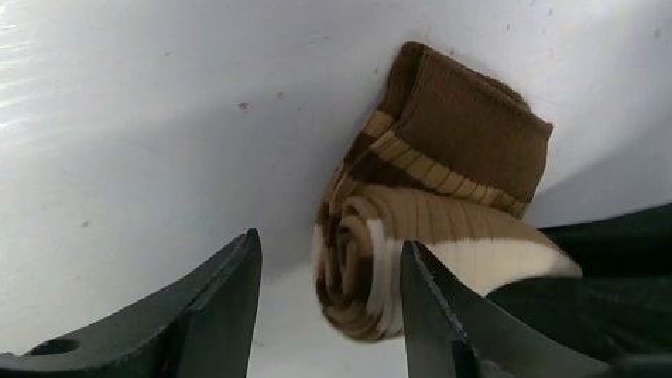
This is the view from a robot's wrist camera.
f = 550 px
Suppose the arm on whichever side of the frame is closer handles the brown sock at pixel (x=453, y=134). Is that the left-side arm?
no

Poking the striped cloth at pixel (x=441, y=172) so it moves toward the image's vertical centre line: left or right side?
right

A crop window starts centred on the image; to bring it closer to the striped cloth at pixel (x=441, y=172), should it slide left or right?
right

